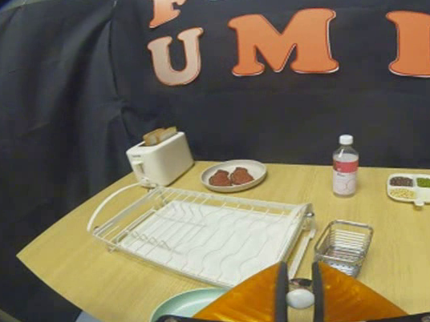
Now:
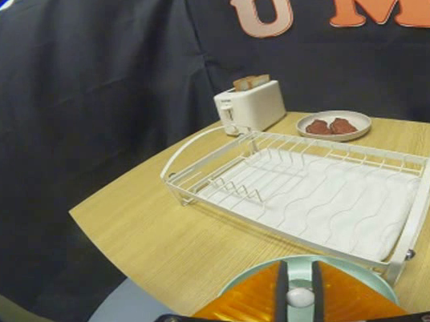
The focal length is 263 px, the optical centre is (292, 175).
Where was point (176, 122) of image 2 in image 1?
[97, 172]
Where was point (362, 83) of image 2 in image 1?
[259, 131]
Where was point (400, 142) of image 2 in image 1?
[292, 187]
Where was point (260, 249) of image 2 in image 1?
[175, 285]
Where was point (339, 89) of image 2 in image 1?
[239, 137]
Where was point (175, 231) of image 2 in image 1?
[105, 275]
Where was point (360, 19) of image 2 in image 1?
[259, 67]
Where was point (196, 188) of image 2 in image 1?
[118, 239]
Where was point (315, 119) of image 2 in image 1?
[218, 170]
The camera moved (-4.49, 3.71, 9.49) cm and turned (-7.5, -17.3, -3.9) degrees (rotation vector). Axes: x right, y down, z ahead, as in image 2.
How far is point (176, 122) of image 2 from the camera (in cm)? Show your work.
In image 1: (97, 172)
Lens distortion: too large to triangulate
Estimated depth ~ 103.1 cm
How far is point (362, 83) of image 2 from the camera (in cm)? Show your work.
In image 1: (259, 131)
Lens distortion: too large to triangulate
Estimated depth ~ 69.7 cm
